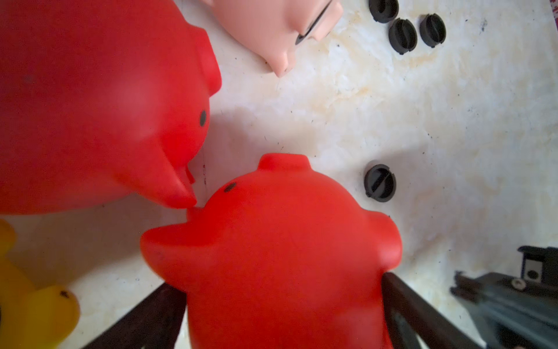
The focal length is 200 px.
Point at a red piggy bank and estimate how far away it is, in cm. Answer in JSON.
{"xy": [277, 259], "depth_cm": 7.3}
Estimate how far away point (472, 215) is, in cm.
24.1
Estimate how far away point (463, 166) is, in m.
0.242
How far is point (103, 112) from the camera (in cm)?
6.2
